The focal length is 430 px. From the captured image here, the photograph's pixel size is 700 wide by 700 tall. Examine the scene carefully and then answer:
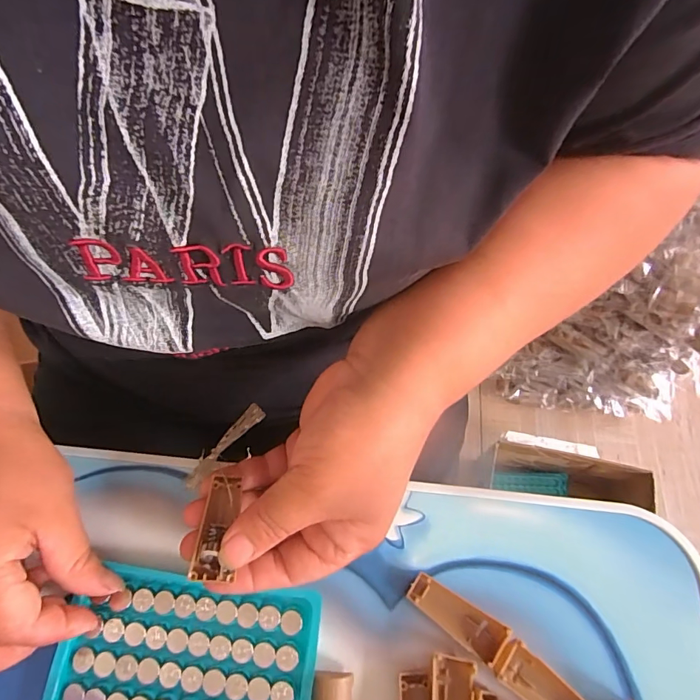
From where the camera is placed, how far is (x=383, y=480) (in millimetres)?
182

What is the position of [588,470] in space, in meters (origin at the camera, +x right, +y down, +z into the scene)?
(0.359, 0.187, 0.663)

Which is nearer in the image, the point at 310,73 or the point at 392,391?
the point at 310,73

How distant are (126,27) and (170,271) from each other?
0.08 m

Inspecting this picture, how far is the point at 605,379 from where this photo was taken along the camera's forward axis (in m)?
0.72

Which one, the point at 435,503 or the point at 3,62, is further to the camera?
the point at 435,503

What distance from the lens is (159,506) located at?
0.24m

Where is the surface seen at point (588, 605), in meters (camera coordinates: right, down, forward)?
(0.125, 0.135, 0.222)

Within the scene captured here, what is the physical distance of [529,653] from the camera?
204 millimetres

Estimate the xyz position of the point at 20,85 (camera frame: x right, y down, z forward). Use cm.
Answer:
(-10.4, -8.2, 13.9)

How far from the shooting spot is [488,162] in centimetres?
17.5

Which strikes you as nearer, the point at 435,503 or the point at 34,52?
the point at 34,52

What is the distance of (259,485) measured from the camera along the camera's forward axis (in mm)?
225

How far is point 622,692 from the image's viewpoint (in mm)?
204

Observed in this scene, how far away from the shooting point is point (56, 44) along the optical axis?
13.8cm

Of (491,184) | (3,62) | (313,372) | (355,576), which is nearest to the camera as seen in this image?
(3,62)

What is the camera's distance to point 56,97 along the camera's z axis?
0.14m

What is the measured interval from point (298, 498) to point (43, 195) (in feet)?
0.49

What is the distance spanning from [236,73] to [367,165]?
0.168 ft

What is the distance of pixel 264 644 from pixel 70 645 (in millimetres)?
102

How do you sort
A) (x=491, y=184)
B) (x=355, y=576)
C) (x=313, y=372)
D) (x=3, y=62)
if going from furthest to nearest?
(x=313, y=372) > (x=355, y=576) > (x=491, y=184) > (x=3, y=62)

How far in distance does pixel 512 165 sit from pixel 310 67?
8.2 cm

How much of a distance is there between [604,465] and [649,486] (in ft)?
0.21
